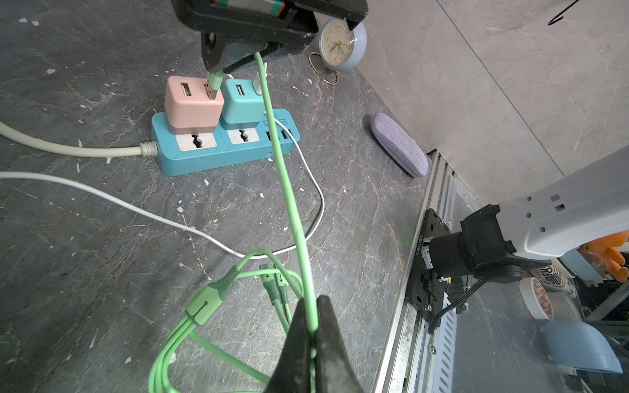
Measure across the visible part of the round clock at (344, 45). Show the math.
Physical size ≈ 8.7 cm
Edges: (319, 42), (365, 49)
Size in pixels = √((365 − 319)² + (49 − 42)²) = 47 px
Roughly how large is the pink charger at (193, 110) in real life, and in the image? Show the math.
Physical size ≈ 4.8 cm
Edges: (191, 133), (196, 77)
Size in pixels = √((196 − 191)² + (133 − 77)²) = 56 px
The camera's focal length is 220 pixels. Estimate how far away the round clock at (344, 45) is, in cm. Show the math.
Depth = focal length × physical size ÷ size in pixels = 220 × 8.7 ÷ 47 = 40.7 cm
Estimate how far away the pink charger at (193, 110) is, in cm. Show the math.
Depth = focal length × physical size ÷ size in pixels = 220 × 4.8 ÷ 56 = 18.9 cm
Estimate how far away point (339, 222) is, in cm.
31.5
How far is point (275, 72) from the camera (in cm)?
36.3
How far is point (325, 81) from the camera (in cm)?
43.5
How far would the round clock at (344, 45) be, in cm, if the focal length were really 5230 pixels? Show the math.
Depth = focal length × physical size ÷ size in pixels = 5230 × 8.7 ÷ 47 = 968.1 cm
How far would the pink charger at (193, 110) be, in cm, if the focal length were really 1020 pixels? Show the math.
Depth = focal length × physical size ÷ size in pixels = 1020 × 4.8 ÷ 56 = 87.4 cm
